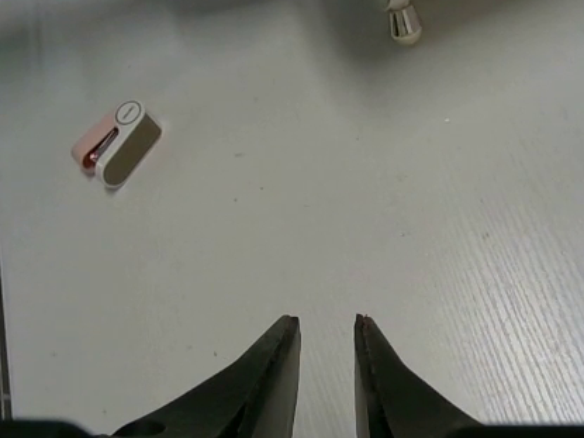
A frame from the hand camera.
Which is the closer of the two, pixel (x=138, y=48) or pixel (x=159, y=430)?
1: pixel (x=159, y=430)
2: pixel (x=138, y=48)
1
Does pixel (x=552, y=141) or pixel (x=232, y=72) sit farther from the camera?
1: pixel (x=232, y=72)
2: pixel (x=552, y=141)
1
quick q: pixel (x=58, y=164) under 10 inches from the cam?
1: Yes
2: No
2
How much distance lies between pixel (x=138, y=48) and pixel (x=159, y=430), point to point?
1: 18.4 inches
2: 27.1 inches
3: 39.9 inches
1
I'd like to know the distance between pixel (x=192, y=297) and pixel (x=232, y=72).
1: 7.3 inches
2: 34.1 inches
3: 73.8 inches
4: 15.8 inches
1
Tell me the distance between the camera and pixel (x=192, y=297).
1: 15.0 inches
2: 7.7 inches
1
